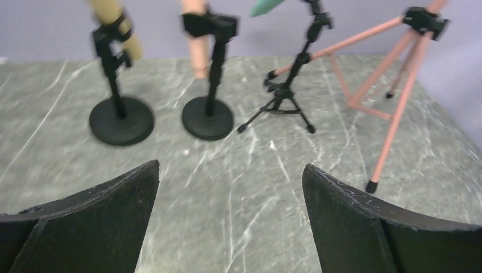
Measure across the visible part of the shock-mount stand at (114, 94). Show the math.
Real span ~ 19.5 cm
Endpoints: (98, 27), (127, 145)
Span in the image = sqrt((127 - 98)**2 + (145 - 27)**2) = 122 px
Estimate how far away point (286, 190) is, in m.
0.466
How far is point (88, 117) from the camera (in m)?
0.458
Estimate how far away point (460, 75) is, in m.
0.722
